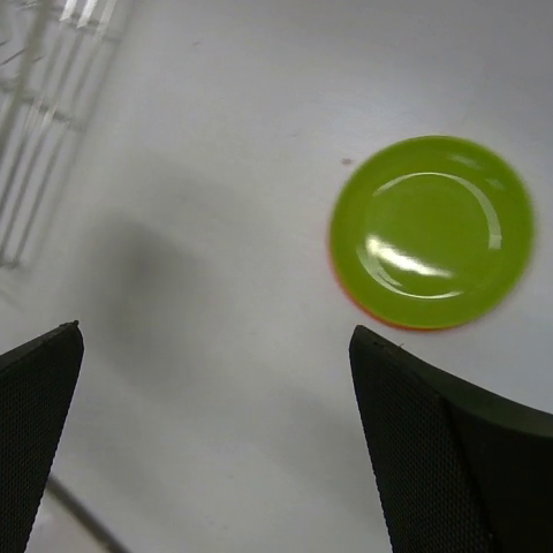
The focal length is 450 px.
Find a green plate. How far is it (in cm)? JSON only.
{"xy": [432, 236], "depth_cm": 36.7}
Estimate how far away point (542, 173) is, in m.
0.339
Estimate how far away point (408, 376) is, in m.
0.100
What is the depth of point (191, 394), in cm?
47.3
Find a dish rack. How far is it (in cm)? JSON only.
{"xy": [24, 63], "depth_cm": 56.8}
